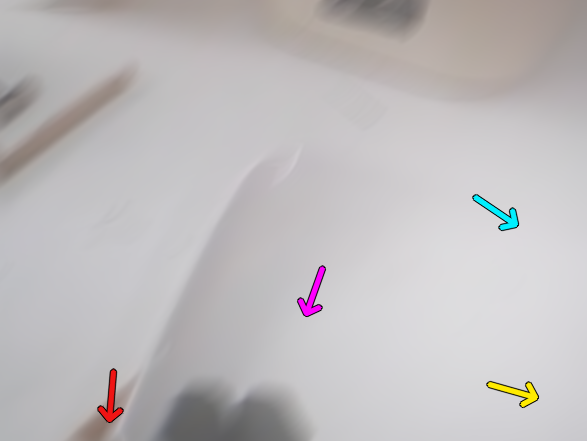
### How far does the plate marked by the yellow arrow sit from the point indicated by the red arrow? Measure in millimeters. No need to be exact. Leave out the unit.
148

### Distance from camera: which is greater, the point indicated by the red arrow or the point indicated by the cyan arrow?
point indicated by the cyan arrow

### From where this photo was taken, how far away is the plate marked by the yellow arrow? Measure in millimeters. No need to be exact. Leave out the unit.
357

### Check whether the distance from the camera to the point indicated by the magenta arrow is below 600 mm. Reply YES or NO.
YES

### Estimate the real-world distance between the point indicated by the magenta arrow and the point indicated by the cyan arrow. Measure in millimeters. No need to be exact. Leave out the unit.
109

